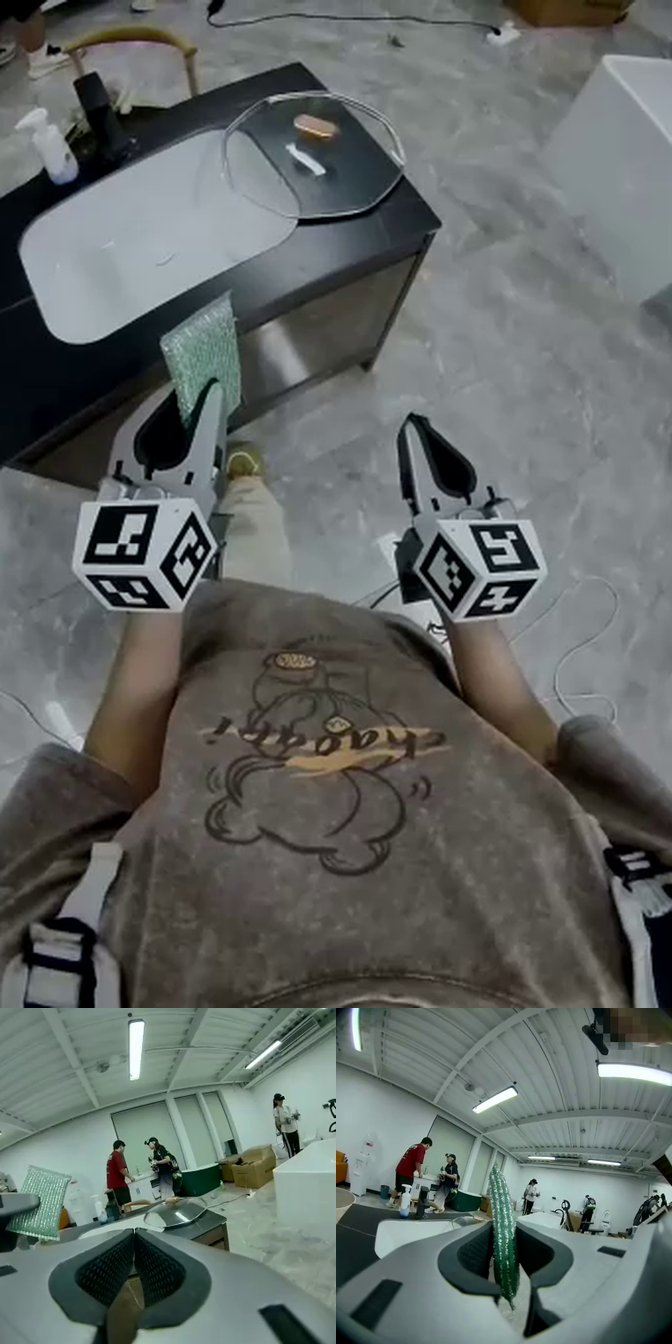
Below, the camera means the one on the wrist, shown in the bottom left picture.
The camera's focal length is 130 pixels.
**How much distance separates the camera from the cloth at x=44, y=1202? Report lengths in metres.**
roughly 0.16 meters

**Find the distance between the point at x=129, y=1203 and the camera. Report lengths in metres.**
roughly 1.33 meters

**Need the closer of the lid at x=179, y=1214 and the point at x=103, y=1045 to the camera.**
the lid at x=179, y=1214

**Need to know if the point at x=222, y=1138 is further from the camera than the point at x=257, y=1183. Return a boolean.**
true

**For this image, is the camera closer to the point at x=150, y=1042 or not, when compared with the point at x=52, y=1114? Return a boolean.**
true

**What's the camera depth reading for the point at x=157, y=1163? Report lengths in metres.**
roughly 2.50 meters

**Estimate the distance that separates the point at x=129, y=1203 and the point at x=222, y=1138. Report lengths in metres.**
roughly 3.75 meters

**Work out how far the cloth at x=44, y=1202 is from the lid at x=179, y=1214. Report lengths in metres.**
roughly 0.52 meters

